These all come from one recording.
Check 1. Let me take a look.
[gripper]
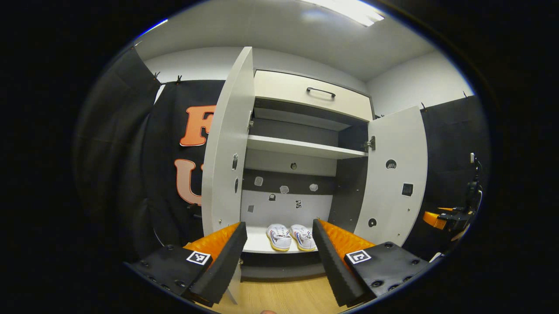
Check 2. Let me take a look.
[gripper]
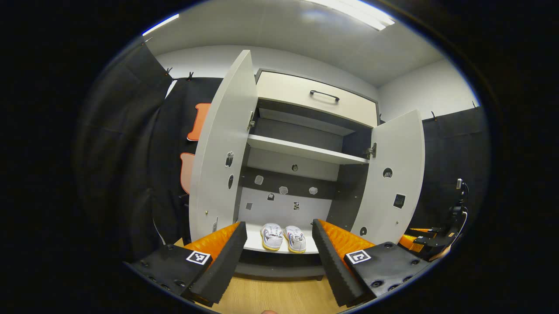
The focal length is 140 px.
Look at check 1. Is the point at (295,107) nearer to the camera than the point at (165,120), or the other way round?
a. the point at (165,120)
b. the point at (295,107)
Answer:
b
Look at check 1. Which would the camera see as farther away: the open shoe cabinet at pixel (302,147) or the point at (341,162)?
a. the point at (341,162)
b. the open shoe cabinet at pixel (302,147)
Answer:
a
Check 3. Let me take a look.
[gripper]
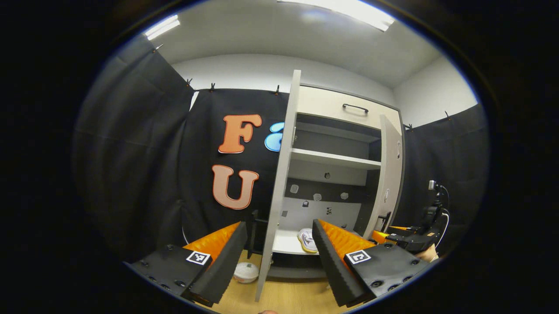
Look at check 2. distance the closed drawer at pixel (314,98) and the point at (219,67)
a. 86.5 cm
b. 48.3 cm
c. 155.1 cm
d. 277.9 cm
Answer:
c
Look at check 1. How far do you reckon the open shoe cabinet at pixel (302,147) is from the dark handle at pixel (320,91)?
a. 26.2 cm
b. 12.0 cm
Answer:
a
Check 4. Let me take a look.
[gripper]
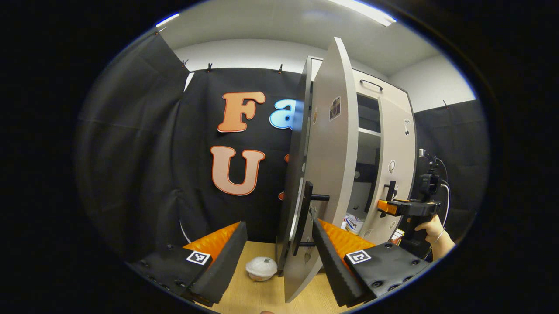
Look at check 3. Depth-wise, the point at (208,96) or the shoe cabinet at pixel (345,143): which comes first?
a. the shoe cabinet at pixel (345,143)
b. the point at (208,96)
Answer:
a
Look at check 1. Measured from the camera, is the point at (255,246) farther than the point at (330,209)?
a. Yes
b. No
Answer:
b
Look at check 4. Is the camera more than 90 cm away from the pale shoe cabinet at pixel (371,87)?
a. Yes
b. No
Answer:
b
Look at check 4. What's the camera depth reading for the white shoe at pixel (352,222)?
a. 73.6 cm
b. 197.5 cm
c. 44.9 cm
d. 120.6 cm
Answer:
c
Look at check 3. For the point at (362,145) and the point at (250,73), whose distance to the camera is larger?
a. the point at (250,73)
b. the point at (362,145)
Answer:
a
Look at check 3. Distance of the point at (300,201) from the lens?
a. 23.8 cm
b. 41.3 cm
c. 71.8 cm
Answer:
c
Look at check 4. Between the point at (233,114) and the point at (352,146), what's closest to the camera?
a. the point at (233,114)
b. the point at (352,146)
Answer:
b
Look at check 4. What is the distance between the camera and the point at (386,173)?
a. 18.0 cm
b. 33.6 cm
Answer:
b
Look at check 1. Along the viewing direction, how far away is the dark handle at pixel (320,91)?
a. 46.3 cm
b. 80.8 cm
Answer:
a
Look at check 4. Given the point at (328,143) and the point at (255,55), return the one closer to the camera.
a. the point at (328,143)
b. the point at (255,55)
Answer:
a
